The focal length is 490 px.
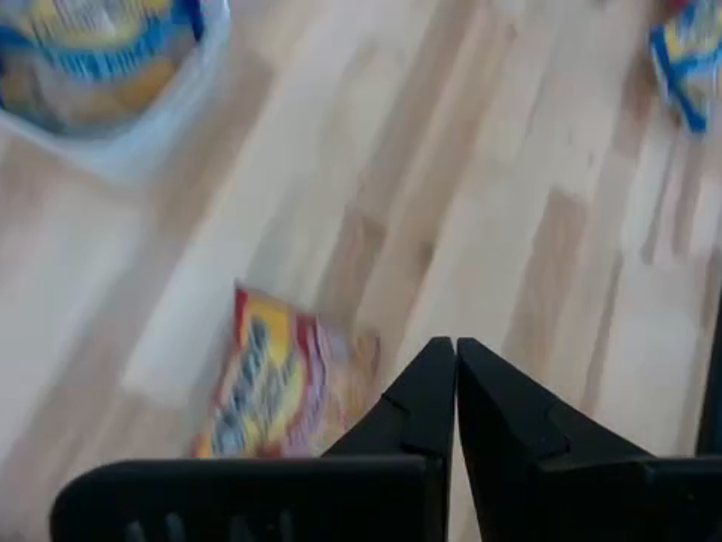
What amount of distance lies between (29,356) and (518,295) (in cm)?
36.7

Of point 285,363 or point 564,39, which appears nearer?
point 285,363

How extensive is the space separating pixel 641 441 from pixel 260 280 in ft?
1.226

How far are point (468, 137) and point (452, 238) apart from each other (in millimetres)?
100

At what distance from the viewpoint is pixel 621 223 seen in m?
0.472

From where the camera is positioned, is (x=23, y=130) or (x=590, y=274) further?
(x=590, y=274)

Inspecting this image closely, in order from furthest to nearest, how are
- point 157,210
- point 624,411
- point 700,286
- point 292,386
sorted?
1. point 700,286
2. point 624,411
3. point 157,210
4. point 292,386

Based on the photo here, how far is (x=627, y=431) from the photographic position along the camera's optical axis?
42.8cm

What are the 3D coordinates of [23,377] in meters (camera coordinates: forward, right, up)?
(0.326, -0.212, -0.067)

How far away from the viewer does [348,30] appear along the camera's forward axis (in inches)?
17.01

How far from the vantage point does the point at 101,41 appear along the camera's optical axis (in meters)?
0.302

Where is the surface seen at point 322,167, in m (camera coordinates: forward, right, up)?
(0.403, -0.030, 0.084)

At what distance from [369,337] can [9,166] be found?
0.272 m

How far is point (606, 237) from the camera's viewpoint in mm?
464

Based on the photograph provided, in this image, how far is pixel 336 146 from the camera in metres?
0.409

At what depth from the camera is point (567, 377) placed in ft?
1.390

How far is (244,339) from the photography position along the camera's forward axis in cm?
32.4

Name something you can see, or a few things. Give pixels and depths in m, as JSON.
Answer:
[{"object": "dark red packet", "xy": [277, 393], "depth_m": 0.319}]
